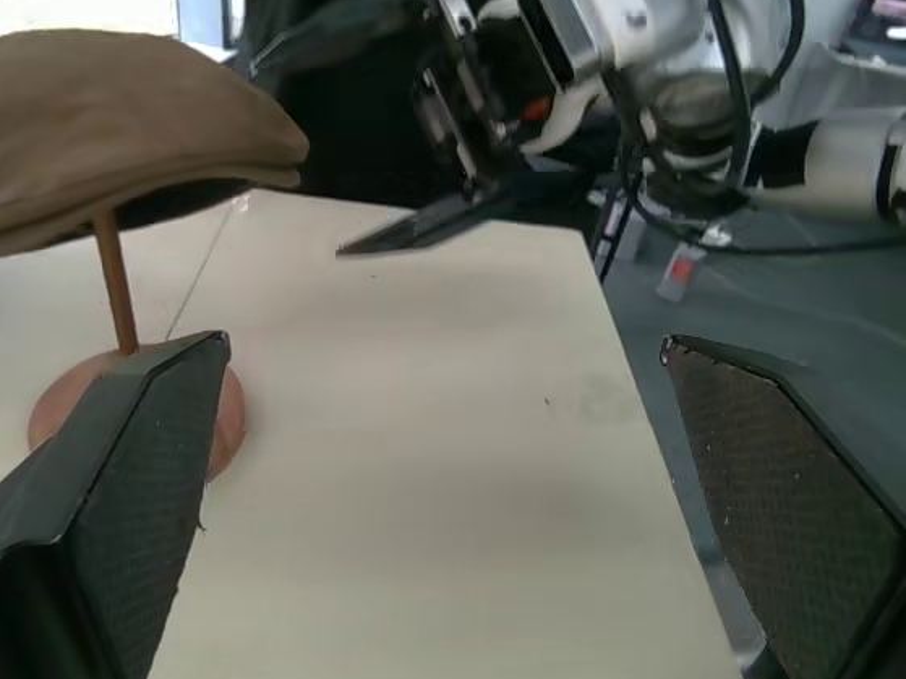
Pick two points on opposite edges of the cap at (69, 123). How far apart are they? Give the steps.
Actual size ≈ 8.9 cm
Endpoints: (46, 29), (94, 221)
Apparent size = √((94 - 46)² + (221 - 29)²) = 198 px
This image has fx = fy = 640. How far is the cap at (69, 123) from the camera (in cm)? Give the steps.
Depth = focal length × actual size / apparent size = 640 × 8.9 / 198 = 28.8 cm
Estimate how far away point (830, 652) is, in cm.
6.5
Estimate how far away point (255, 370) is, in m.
0.48
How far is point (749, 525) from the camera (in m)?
0.08
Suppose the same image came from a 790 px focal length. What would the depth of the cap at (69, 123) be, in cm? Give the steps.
Depth = focal length × actual size / apparent size = 790 × 8.9 / 198 = 35.5 cm
